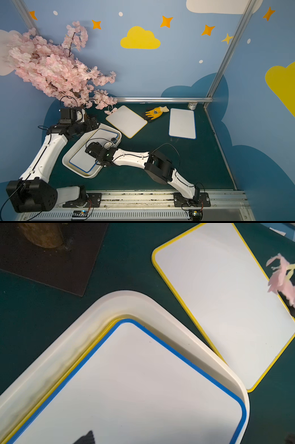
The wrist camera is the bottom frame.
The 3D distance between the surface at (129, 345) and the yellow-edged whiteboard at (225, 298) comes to 204 millimetres.
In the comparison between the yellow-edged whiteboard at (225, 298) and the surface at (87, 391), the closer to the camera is the surface at (87, 391).
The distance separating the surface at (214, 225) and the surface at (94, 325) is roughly 301 millimetres.
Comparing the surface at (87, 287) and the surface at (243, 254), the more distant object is the surface at (243, 254).
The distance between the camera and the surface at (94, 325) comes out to 255 millimetres.
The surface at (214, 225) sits 361 millimetres from the camera.
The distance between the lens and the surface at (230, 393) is 248 millimetres.
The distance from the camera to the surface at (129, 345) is 259 millimetres.
